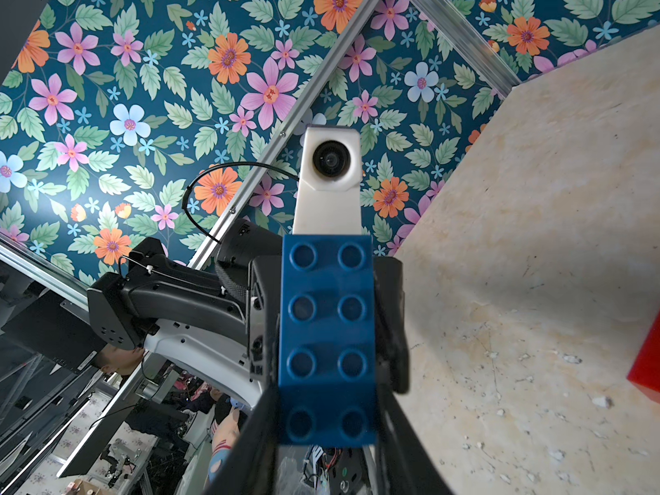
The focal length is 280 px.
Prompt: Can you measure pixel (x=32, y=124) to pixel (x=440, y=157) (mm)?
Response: approximately 949 mm

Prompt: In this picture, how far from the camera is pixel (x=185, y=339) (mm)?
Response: approximately 356 mm

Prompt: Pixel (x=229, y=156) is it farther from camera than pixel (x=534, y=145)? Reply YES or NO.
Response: YES

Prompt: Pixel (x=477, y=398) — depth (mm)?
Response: approximately 321 mm

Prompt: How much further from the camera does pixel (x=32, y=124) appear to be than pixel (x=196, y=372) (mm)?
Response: approximately 186 mm

